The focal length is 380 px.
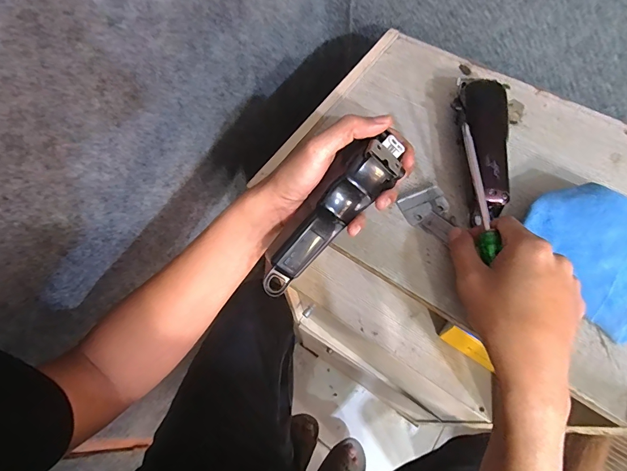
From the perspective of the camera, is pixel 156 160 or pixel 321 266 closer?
pixel 156 160

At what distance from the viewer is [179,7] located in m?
0.377

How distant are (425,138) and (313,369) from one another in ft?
3.023

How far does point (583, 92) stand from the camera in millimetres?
451

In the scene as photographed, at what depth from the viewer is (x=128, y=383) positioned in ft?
1.230

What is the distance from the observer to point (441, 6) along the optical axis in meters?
0.477

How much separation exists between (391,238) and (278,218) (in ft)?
0.377

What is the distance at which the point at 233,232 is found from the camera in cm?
35.7

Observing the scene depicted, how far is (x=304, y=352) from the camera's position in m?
1.188

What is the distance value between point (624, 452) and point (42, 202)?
3.488 ft

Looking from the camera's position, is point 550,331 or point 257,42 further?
point 257,42

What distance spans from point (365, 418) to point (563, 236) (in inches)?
36.91

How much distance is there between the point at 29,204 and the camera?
0.350 meters

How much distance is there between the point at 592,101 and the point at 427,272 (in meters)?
0.318

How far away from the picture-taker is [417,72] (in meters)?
0.468

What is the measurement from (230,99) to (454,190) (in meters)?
0.320

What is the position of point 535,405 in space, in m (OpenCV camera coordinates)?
(0.146, 0.112, 0.247)

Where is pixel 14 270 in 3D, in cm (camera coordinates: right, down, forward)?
(-29.4, 3.5, 36.9)

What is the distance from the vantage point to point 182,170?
502mm

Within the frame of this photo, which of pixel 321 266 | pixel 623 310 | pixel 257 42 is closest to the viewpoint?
pixel 623 310

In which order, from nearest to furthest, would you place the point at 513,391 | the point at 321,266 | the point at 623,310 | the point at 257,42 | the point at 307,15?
the point at 513,391
the point at 623,310
the point at 257,42
the point at 307,15
the point at 321,266

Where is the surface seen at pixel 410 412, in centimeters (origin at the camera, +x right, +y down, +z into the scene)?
(26.2, 48.0, 101.7)

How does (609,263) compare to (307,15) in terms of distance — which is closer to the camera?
(609,263)
